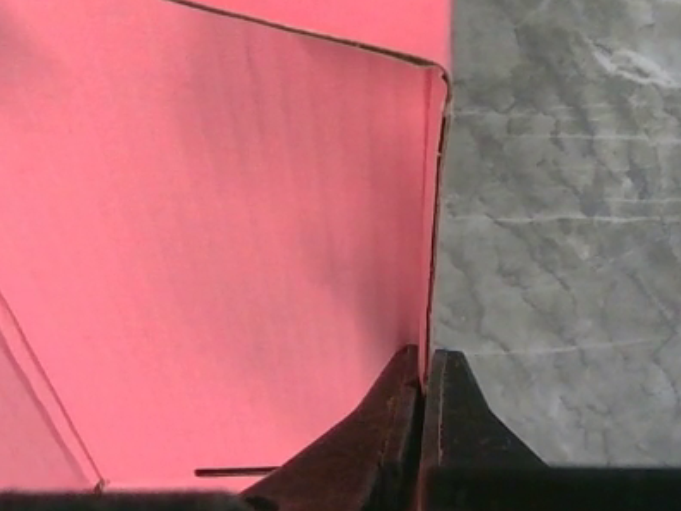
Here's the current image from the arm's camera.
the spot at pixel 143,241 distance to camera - 18.1 cm
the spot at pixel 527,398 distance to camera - 18.6 cm
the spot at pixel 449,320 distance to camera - 17.7 cm
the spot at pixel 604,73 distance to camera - 16.0 cm
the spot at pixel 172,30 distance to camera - 15.9 cm
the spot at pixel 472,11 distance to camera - 15.4 cm
